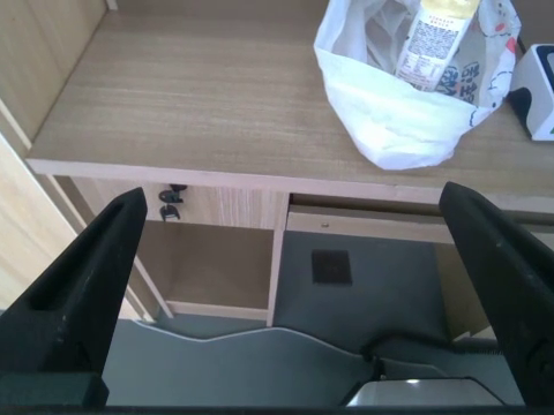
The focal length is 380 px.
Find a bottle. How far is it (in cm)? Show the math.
Location: (439, 27)
Edge pixels: (411, 26), (457, 49)
Span in pixels = √((457 − 411)² + (49 − 26)²) = 51 px
True span ≈ 5.9 cm
Depth = focal length × true span ÷ span in pixels = 380 × 5.9 ÷ 51 = 44.0 cm
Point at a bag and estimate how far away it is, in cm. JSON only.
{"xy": [406, 125], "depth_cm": 41.5}
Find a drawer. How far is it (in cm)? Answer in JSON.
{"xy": [224, 206], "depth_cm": 51.8}
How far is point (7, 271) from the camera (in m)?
0.785
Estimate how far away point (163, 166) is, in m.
0.441
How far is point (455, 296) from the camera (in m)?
1.041
